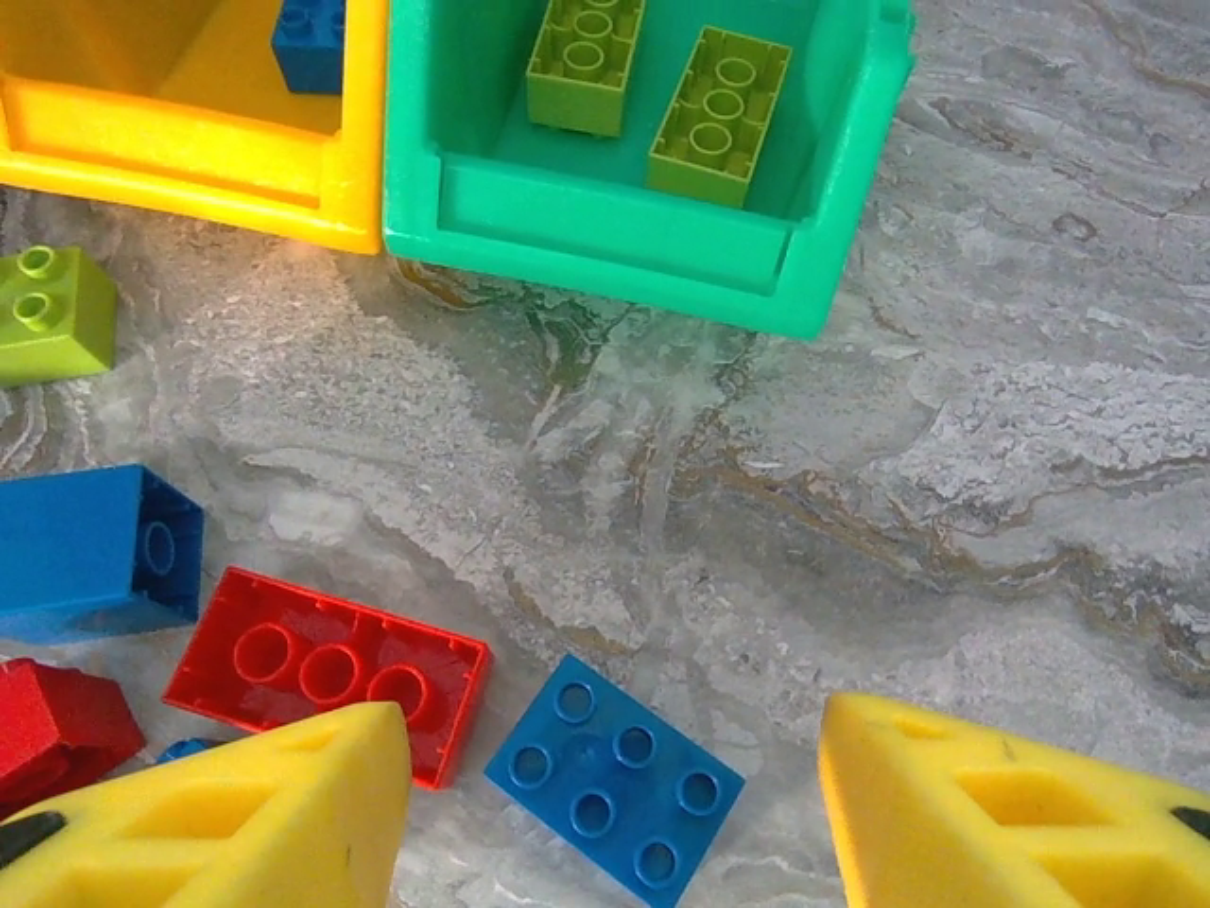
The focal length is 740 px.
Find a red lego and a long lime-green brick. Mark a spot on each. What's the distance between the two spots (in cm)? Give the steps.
Red lego: pixel (278, 653), depth ≈ 17.0 cm
Long lime-green brick: pixel (57, 297), depth ≈ 20.2 cm
Difference in the image plane ≈ 11.7 cm
Depth difference = 20.2 − 17.0 = 3.2 cm
Distance = √(difference in the image plane² + depth difference²) = √(11.7² + 3.2²) = 12.1 cm
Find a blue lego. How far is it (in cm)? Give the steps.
Location: (590, 761)
Opposite edges: (523, 717), (706, 848)
Span in the image = √((706 − 523)² + (848 − 717)²) = 225 px
True span ≈ 4.6 cm
Distance from the camera = focal length × true span / span in the image = 740 × 4.6 / 225 = 15.1 cm
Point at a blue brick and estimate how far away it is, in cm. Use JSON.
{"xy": [309, 33], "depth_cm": 24.3}
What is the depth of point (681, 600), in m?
0.193
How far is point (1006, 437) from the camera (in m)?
0.215
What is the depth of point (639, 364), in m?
0.221
